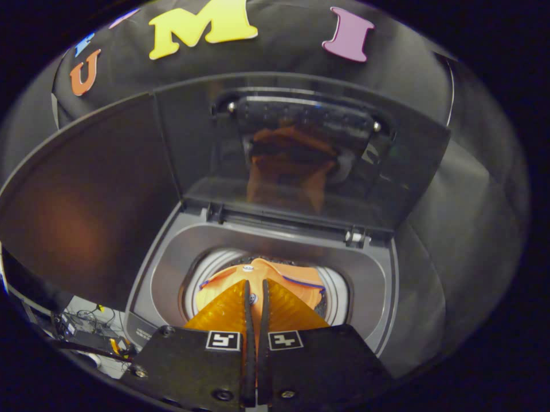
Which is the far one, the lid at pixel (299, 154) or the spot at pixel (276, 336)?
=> The lid at pixel (299, 154).
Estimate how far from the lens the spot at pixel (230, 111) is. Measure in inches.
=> Approx. 6.8 inches.
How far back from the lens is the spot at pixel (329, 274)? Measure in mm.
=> Approx. 261 millimetres.
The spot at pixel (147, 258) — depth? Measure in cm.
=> Approx. 21.3 centimetres.
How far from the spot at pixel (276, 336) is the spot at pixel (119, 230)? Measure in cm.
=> Approx. 27.1 centimetres.
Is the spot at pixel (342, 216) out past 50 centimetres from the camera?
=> No.
